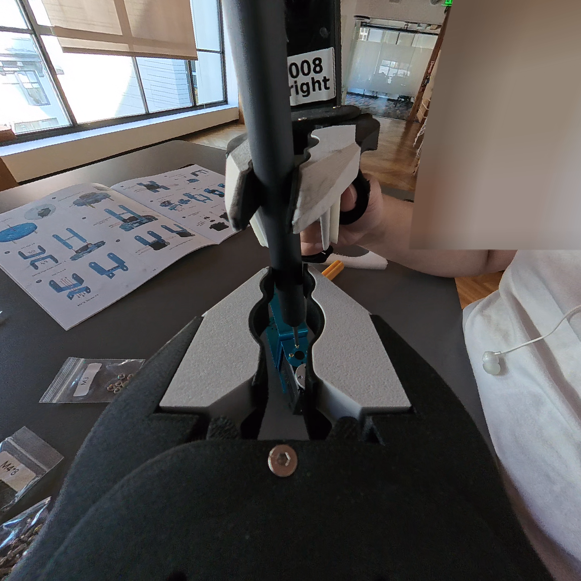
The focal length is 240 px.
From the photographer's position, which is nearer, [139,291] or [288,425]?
[288,425]

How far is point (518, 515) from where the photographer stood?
180 mm

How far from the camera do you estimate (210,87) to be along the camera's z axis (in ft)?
16.250

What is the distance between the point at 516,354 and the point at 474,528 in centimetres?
23.7

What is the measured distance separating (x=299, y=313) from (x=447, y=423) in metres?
0.100

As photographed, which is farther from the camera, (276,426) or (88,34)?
(88,34)

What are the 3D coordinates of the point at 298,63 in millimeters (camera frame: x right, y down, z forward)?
(6, -159, 171)

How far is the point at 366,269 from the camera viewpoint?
36.6 centimetres

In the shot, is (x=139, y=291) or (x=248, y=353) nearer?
(x=248, y=353)

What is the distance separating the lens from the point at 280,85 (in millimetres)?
75

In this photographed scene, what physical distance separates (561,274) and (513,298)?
46mm

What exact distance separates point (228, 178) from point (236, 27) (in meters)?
0.053

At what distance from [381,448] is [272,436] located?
168 mm

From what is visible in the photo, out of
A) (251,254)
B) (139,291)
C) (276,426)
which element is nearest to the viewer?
(276,426)

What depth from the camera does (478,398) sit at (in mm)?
236

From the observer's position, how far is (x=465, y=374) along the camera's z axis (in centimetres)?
25.5

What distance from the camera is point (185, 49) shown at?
392.7 cm

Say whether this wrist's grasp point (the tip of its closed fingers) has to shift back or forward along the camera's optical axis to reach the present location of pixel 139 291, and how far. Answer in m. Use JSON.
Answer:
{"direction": "forward", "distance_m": 0.136}

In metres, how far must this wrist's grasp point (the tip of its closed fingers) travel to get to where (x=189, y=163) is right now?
0.601

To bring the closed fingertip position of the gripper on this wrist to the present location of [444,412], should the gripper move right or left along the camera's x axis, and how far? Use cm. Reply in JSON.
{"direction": "right", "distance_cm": 4.0}

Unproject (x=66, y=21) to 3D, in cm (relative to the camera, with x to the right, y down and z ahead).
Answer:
(-237.0, -285.0, 257.8)

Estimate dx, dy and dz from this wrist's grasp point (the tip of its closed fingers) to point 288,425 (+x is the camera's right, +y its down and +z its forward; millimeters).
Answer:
(-1, 126, 49)

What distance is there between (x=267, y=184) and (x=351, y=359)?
7.2cm

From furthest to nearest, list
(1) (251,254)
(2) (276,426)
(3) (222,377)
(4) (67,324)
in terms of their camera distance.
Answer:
(1) (251,254) > (4) (67,324) > (2) (276,426) > (3) (222,377)

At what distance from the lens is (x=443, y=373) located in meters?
0.252

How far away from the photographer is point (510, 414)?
202 mm

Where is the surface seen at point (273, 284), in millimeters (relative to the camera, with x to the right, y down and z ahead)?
(-9, -3, 132)
